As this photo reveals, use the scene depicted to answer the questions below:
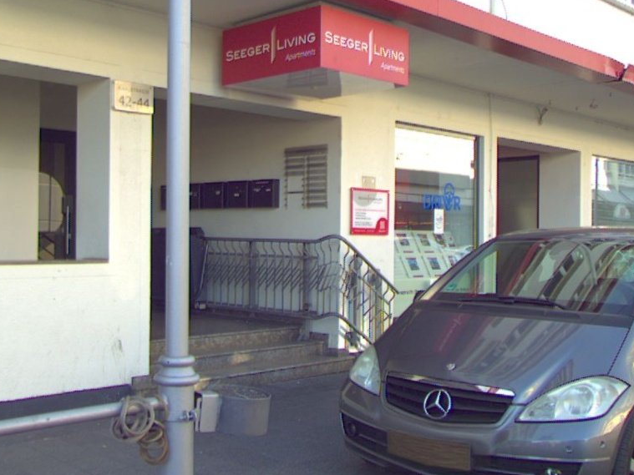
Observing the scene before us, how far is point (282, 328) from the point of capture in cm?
913

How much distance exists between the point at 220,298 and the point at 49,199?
2.54 m

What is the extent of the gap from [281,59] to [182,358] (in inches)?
110

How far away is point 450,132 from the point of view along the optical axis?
1173 centimetres

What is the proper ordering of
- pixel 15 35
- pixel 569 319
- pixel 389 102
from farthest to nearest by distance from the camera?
pixel 389 102, pixel 15 35, pixel 569 319

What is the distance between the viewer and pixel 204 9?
276 centimetres

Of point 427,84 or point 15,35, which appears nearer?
point 15,35

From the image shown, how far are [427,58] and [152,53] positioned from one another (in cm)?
356

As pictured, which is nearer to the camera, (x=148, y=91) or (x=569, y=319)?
(x=569, y=319)

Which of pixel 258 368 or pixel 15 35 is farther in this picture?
pixel 258 368

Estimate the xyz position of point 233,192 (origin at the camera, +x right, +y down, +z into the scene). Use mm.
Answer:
(-1032, -530, 10057)

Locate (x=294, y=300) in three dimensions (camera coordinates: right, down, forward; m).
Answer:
(-0.28, 0.70, 9.63)

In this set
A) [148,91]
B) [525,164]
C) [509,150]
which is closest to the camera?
[148,91]

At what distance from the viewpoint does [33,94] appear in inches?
401

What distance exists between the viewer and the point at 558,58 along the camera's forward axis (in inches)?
376

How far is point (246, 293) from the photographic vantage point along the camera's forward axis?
10.1 metres

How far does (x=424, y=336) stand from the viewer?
5.11 meters

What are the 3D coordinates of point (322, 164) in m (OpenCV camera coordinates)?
(0.05, -0.79, 9.28)

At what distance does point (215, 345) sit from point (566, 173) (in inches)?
306

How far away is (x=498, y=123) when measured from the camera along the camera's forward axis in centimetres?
1160

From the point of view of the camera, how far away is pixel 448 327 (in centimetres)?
510

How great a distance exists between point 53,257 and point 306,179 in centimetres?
376

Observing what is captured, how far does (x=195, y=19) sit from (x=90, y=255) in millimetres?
4581
